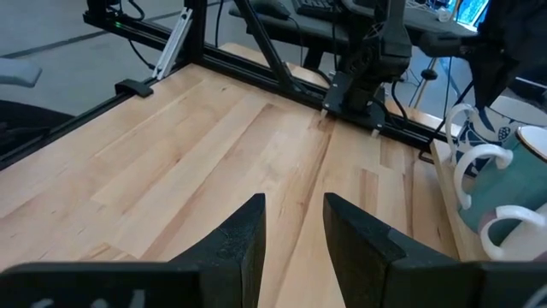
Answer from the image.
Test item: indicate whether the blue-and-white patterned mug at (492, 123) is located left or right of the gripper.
Right.
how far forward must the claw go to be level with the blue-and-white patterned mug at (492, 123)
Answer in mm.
255 millimeters.
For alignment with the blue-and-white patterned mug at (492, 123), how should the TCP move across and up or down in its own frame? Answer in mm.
Right: 279 millimeters, then down: 32 millimeters.
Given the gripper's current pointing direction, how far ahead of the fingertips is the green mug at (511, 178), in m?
0.175 meters.
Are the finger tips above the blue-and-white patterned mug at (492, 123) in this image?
No.
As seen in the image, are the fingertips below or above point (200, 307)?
Above.
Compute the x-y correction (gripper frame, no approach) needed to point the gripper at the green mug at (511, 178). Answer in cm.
Right: 25.1 centimeters, then down: 7.3 centimeters.
